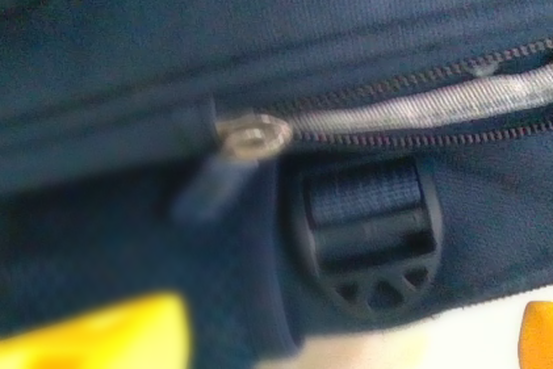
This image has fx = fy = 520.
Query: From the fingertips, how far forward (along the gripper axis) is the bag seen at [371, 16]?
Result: 0.016 m
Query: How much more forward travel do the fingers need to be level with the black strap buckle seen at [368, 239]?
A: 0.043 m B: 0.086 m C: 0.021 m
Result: C: 0.021 m
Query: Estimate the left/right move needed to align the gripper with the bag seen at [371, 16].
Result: 0.003 m right
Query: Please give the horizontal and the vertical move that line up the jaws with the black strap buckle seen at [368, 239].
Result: 0.003 m right; 0.004 m up
